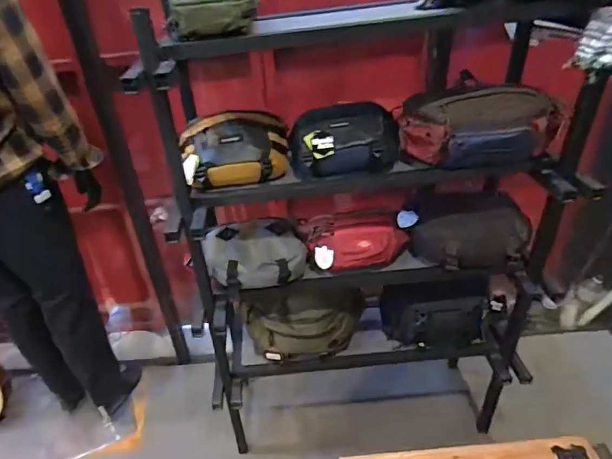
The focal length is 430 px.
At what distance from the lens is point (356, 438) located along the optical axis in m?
1.652

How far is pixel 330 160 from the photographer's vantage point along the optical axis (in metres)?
0.948

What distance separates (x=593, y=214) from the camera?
186.7 centimetres

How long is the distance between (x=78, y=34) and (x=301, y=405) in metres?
1.416

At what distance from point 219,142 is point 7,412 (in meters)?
1.415

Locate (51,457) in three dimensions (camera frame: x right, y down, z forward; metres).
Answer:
(-0.901, 0.806, 1.447)

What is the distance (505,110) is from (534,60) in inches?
20.36

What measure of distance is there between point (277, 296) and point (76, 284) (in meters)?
0.649

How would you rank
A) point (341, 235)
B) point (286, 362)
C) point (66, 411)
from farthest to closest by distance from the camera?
point (66, 411)
point (286, 362)
point (341, 235)

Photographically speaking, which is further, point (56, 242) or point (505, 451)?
point (56, 242)

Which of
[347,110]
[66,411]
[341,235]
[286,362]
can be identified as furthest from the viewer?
[66,411]

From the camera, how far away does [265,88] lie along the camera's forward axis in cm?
148.0

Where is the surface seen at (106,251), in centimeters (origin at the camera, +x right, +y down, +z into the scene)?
(-86.1, 9.7, 178.4)

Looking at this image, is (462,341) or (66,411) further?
(66,411)

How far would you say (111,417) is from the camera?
151.3 cm

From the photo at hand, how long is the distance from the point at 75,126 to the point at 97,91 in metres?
0.232

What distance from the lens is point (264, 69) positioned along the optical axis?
4.729 feet

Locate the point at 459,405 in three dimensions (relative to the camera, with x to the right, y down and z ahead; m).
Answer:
(0.561, 0.652, 1.655)

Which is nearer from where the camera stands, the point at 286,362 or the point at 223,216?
the point at 286,362

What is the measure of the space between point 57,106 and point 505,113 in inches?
39.87

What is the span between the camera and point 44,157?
3.486ft

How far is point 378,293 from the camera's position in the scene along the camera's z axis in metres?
1.388

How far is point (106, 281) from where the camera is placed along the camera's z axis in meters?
1.831
